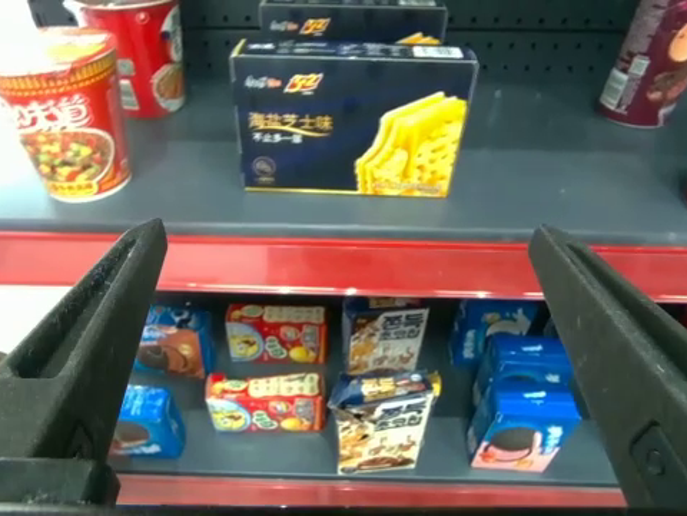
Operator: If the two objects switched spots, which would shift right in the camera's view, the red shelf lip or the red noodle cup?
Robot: the red noodle cup
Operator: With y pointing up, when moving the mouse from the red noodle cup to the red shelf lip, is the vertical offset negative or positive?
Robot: negative
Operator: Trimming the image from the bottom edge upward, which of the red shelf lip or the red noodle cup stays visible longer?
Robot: the red noodle cup
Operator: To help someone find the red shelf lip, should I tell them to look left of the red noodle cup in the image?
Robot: no
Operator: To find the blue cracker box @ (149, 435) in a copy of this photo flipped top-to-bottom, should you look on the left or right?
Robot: left
